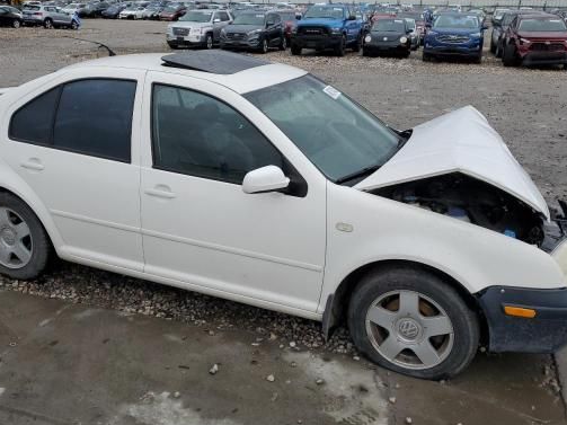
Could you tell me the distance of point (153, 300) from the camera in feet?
13.6

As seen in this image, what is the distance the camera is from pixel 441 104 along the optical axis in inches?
469

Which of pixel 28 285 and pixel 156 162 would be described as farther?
pixel 28 285

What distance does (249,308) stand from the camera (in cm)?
405

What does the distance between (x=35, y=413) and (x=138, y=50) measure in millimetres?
20576

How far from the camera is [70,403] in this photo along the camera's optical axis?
3.11 m

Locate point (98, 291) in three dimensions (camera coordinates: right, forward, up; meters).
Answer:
(-1.30, 4.25, -0.56)

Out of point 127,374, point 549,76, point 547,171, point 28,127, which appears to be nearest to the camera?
point 127,374

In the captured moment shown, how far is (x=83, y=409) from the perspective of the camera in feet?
10.1

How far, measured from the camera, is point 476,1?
7403 cm

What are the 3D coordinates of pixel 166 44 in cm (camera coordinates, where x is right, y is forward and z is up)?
(-488, 2496, 699)

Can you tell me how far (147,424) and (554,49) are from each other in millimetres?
17519

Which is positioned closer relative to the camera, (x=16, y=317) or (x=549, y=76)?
(x=16, y=317)

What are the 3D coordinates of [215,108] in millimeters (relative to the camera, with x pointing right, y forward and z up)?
(-395, 3514, 606)

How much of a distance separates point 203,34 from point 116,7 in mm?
30758

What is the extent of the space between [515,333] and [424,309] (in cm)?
46

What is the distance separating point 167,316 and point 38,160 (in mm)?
1320

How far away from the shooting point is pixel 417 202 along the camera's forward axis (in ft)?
11.5

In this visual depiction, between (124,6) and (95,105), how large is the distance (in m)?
51.6

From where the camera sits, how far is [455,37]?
18735 mm

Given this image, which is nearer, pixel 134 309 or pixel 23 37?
pixel 134 309

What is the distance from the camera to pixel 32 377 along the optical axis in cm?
331

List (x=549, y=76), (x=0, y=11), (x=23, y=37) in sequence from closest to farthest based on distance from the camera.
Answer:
(x=549, y=76) < (x=23, y=37) < (x=0, y=11)
